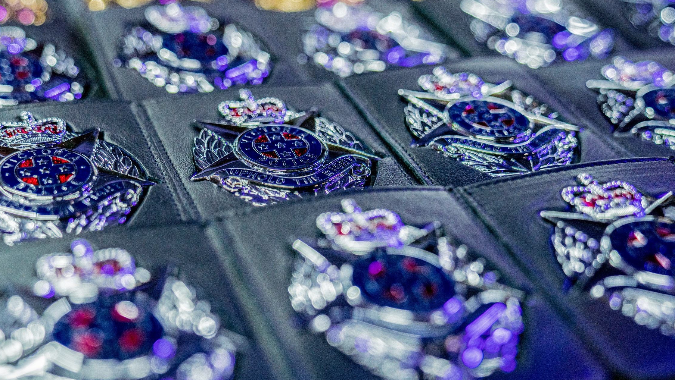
the scroll banner on badge at pixel [301, 180] depth estimate ... 297 mm.
closer to viewer the police badge at pixel [404, 301] vs the black leather badge holder at pixel [436, 163] ... The police badge.
the crown emblem on badge at pixel [365, 228] camera range ... 273 mm.
depth to the enamelled southern cross star at pixel [38, 172] ... 285 mm.
the enamelled southern cross star at pixel [38, 172] to the police badge at pixel [404, 301] straight line ... 101 mm.
